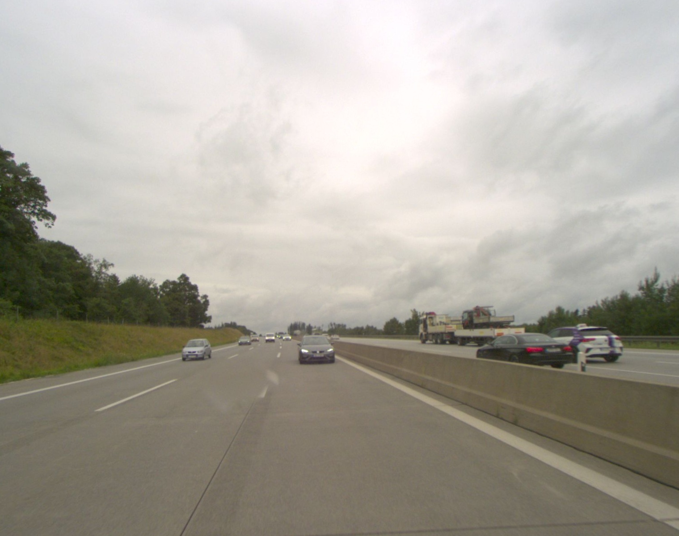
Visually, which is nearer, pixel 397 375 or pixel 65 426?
pixel 65 426

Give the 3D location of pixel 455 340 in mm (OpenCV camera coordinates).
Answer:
(11334, 7527, 41703)

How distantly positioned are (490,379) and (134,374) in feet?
53.3

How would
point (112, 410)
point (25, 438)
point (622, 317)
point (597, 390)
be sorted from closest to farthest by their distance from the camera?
point (25, 438) → point (112, 410) → point (597, 390) → point (622, 317)

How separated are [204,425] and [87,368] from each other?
765 inches

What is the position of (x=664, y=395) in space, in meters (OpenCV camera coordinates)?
(7.44, 3.03, 9.89)

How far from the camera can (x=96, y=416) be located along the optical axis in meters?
7.98

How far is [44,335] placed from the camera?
88.4 feet

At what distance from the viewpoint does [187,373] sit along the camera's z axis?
17.4 m

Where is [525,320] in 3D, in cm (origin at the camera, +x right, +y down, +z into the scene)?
(1377, 420, 3229)

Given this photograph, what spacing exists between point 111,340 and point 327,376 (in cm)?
3087

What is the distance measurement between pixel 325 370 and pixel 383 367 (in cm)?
275

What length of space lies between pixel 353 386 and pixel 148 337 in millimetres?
42857

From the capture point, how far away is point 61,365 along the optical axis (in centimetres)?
2372

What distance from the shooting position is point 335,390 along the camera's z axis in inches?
429

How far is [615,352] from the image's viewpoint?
38.2 ft

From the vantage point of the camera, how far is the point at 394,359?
13988 millimetres

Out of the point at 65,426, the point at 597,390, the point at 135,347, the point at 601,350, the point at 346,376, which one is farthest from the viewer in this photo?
the point at 135,347

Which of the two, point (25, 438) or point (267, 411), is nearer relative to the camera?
point (25, 438)

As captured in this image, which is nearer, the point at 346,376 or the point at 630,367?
the point at 630,367

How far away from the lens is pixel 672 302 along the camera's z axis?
211 feet

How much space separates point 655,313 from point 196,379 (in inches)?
2820

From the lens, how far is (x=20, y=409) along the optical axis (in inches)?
355
